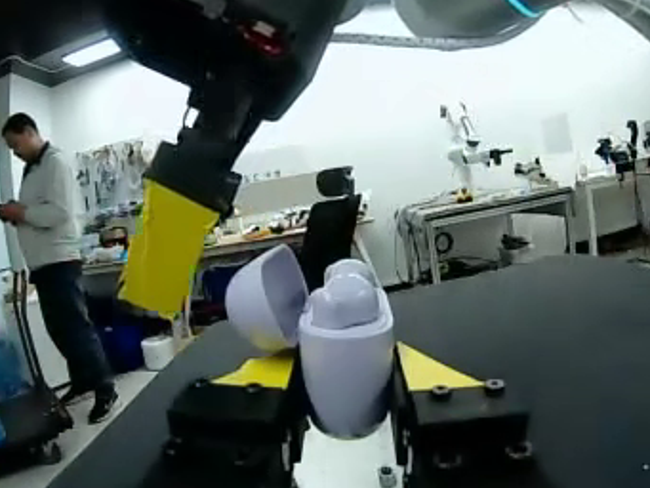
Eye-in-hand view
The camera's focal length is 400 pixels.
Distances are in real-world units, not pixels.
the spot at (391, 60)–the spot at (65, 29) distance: 2.92 m.
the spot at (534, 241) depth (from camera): 2.78 m.
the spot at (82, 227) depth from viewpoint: 3.19 m.
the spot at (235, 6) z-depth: 0.15 m.
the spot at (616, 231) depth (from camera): 3.00 m.
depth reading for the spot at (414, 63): 2.98 m.
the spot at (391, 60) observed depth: 3.00 m.
